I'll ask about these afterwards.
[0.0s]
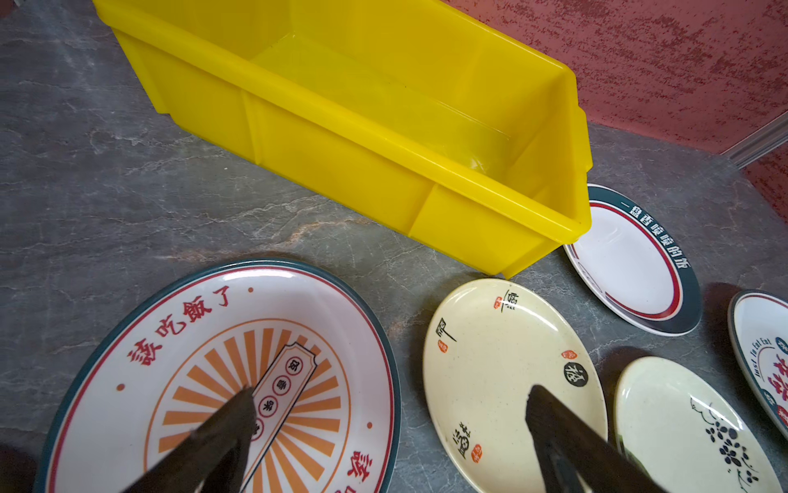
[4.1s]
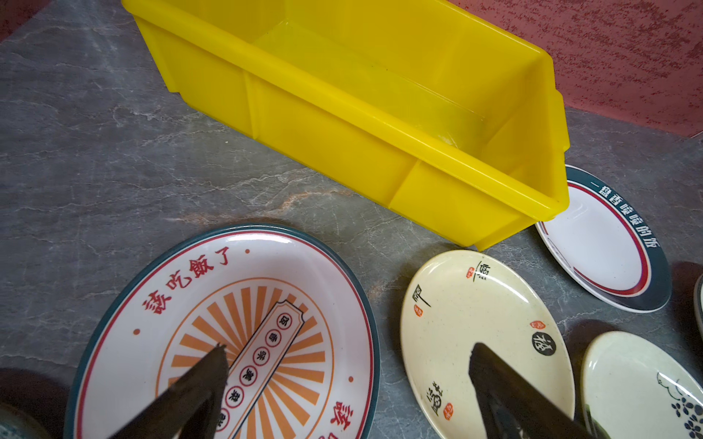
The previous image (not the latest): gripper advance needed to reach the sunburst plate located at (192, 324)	81 millimetres.
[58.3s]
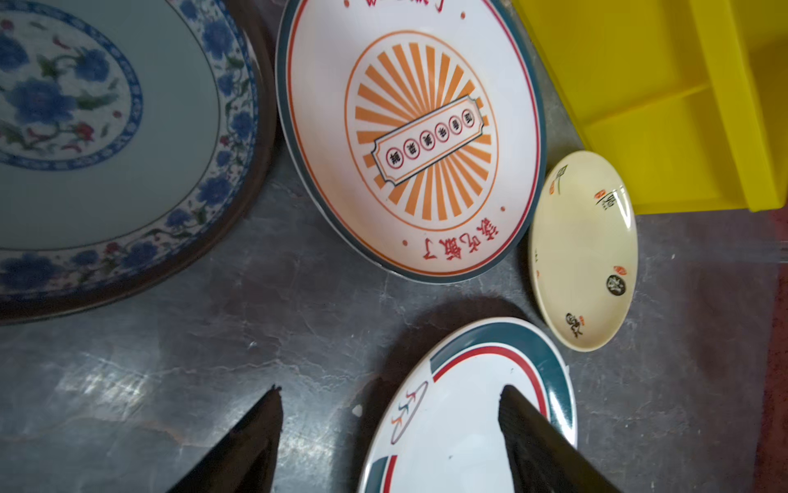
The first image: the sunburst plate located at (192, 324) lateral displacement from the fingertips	Left: 129 millimetres.
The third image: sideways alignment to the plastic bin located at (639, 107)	Right: 185 millimetres.
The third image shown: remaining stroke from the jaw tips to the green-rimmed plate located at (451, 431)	46 millimetres.
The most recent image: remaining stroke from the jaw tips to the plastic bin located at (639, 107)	160 millimetres.
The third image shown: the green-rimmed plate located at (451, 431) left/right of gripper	Right.
